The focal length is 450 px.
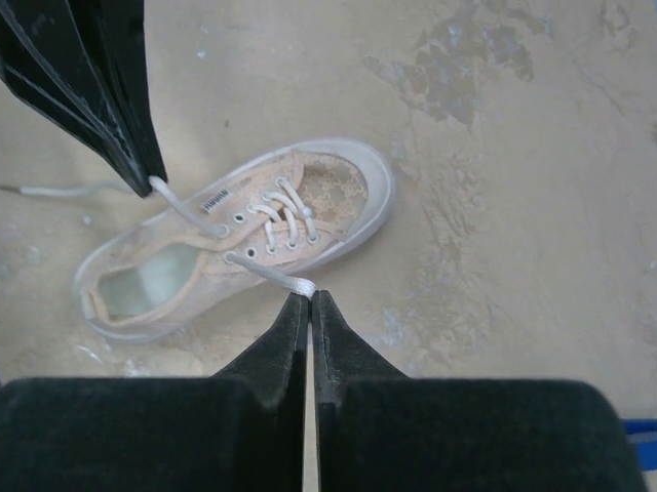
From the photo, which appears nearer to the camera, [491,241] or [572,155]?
[491,241]

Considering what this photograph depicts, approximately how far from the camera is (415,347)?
37.9cm

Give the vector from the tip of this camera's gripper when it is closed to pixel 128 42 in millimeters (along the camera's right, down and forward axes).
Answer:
(-72, -97, 23)

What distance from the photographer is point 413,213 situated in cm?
39.3

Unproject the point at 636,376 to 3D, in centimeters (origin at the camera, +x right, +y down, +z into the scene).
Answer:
(29.3, 12.4, 42.5)

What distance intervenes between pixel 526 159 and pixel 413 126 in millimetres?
116

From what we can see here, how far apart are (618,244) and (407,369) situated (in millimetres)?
249

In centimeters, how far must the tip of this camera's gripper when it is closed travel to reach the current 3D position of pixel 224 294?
15.8

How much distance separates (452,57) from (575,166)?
6.28 inches

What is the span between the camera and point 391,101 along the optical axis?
15.83 inches

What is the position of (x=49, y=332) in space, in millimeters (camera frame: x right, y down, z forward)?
(-205, 64, 318)

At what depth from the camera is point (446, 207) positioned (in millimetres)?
401

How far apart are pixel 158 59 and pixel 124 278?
19.5 centimetres

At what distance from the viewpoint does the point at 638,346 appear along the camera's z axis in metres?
0.430

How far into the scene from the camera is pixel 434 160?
0.405m

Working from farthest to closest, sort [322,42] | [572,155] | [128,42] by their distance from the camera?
[572,155]
[322,42]
[128,42]

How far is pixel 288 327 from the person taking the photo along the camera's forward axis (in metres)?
0.107

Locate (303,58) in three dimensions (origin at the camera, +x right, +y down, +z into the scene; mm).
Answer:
(-22, -162, 388)

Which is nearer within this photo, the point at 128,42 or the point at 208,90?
the point at 128,42

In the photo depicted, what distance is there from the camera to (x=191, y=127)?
1.179 feet

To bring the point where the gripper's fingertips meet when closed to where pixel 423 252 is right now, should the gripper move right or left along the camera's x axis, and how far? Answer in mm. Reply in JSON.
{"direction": "right", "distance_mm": 88}

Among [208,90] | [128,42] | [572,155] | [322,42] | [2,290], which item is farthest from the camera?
[572,155]

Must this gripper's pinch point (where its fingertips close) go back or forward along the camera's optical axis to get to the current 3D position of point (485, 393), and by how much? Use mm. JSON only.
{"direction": "back", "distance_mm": 115}

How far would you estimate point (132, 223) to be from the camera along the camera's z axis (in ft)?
1.117

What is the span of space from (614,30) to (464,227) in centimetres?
28.0

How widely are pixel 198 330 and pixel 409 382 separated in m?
0.330

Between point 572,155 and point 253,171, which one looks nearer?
point 253,171
